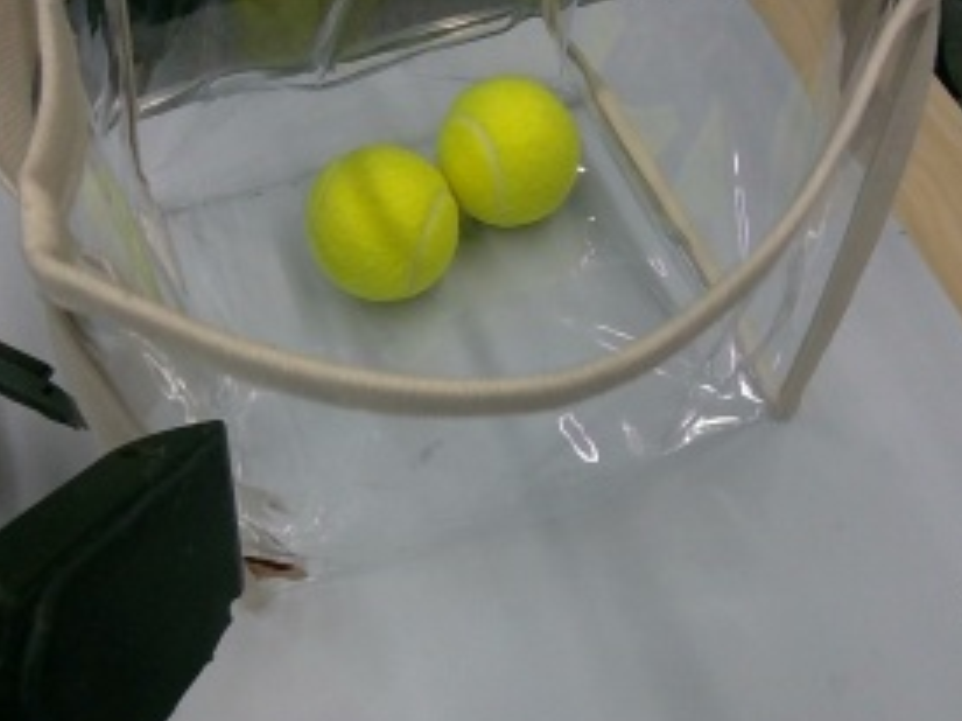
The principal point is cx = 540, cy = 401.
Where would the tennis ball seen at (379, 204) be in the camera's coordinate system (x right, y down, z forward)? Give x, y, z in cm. -6.6, -8.0, 31.0
